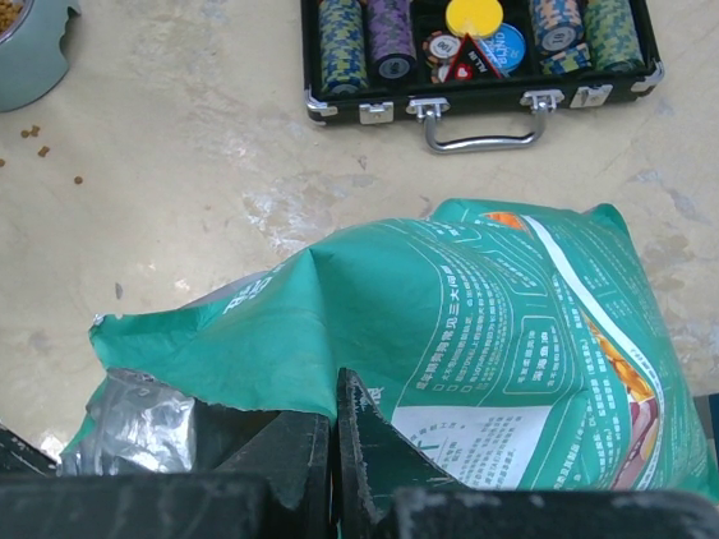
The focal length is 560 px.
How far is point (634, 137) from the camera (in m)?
0.48
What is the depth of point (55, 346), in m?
0.46
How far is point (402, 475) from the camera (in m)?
0.08
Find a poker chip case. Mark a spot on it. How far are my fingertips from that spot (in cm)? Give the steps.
Where the fingertips would meet: at (332, 412), depth ≈ 14.8 cm
Poker chip case: at (372, 101), depth ≈ 46.2 cm
Forward = object depth - fingertip depth = 46.2 - 14.8 = 31.4 cm
Right of the fingertips ≈ 2.9 cm
Down from the fingertips ≈ -20.3 cm
Distance = √(forward² + right² + down²) = √(31.4² + 2.9² + (-20.3)²) = 37.5 cm
